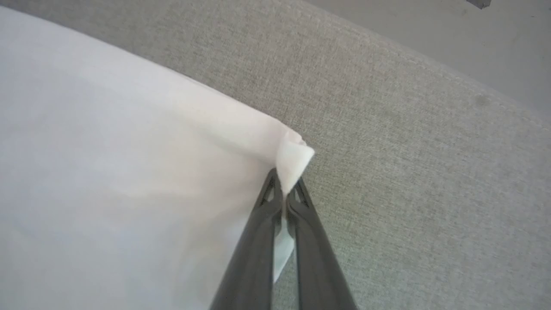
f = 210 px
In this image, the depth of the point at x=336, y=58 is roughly 0.118 m.
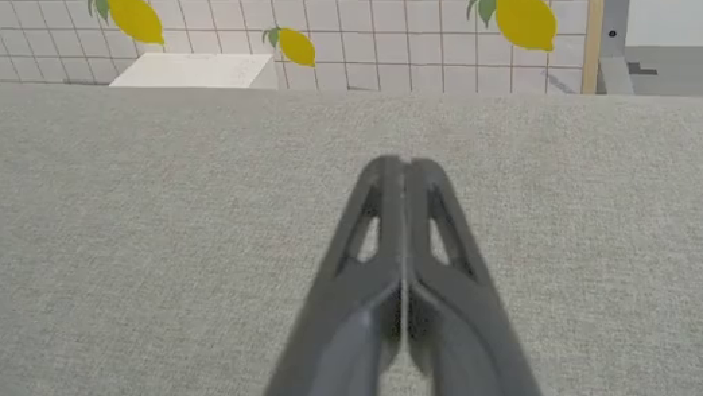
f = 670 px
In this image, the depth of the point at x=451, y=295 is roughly 0.079 m.
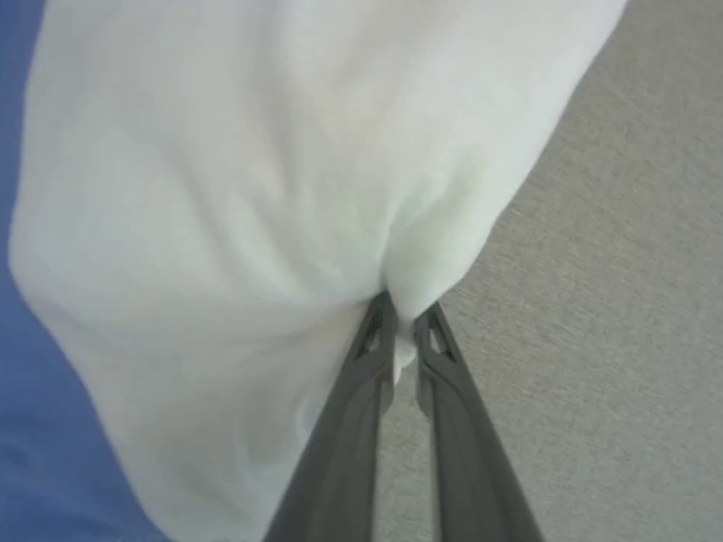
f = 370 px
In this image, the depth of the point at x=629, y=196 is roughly 0.151 m.
